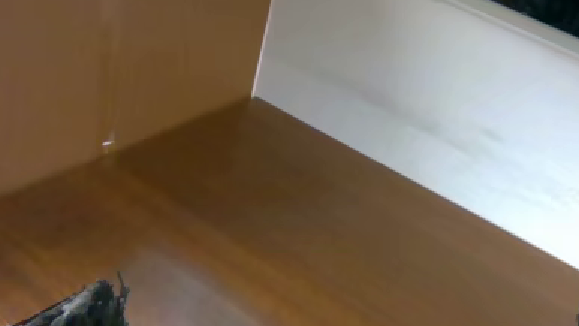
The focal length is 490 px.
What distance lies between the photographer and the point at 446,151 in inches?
37.28

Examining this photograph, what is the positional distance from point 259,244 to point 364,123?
0.405 m

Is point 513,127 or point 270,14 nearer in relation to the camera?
point 513,127

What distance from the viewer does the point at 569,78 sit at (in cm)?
78.5

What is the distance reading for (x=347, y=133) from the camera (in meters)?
1.049

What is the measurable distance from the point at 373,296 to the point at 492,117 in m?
0.423

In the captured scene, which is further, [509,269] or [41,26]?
[509,269]

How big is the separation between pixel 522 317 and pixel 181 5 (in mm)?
741

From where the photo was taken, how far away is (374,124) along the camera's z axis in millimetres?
1008

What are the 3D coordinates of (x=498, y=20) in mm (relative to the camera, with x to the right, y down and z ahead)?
(373, -255, 815)

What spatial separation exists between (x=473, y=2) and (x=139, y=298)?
713 millimetres

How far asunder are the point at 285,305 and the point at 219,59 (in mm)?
517

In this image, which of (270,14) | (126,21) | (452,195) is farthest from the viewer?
(270,14)

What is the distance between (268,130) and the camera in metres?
1.022

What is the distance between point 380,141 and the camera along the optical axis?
3.327 ft

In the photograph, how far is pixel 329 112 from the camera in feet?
3.459

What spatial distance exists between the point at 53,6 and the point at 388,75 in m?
0.586

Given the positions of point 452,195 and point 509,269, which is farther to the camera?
point 452,195

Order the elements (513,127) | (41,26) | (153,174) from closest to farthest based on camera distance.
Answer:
(41,26), (153,174), (513,127)

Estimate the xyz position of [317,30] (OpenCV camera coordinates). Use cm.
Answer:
(6.1, -27.5, 100.4)

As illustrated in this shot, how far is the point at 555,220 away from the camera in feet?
2.871

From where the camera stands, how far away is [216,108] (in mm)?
1037

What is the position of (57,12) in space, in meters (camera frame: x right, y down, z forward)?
(-0.279, -0.184, 0.629)
